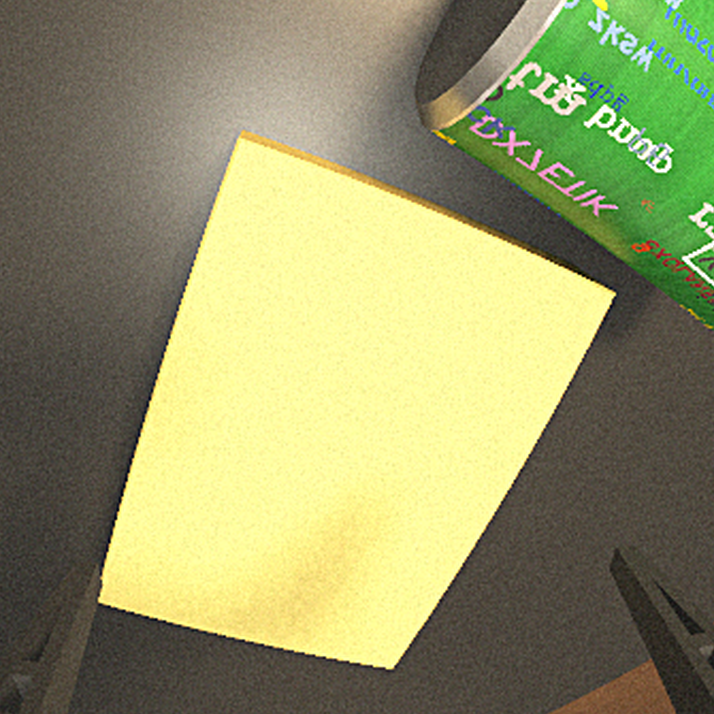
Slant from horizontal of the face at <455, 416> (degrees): 0°
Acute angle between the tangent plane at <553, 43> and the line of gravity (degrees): 69°
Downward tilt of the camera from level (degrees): 65°
